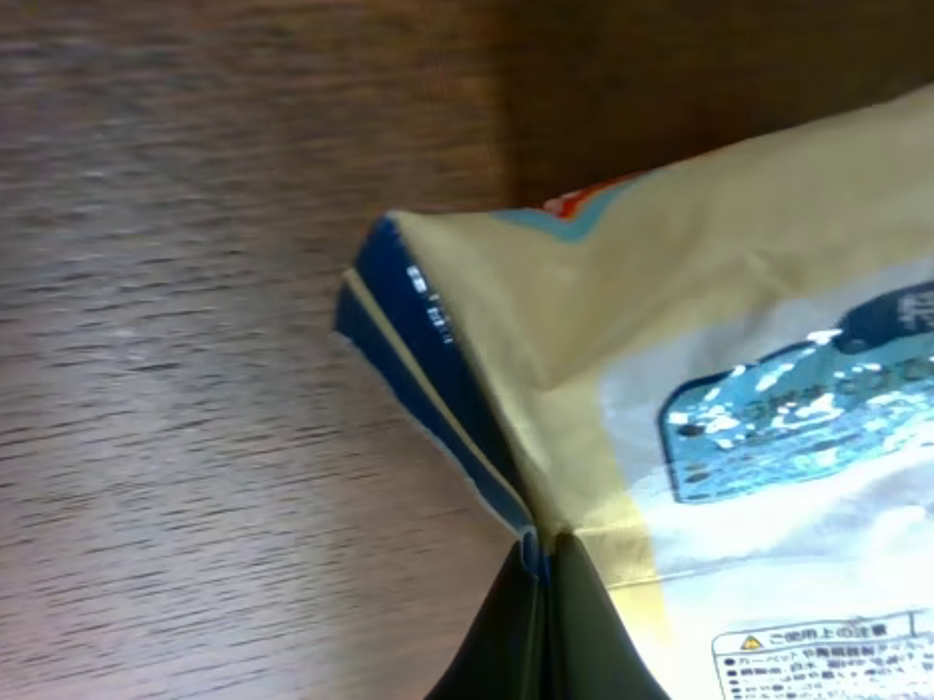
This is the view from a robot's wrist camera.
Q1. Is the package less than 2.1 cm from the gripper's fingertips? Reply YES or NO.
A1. NO

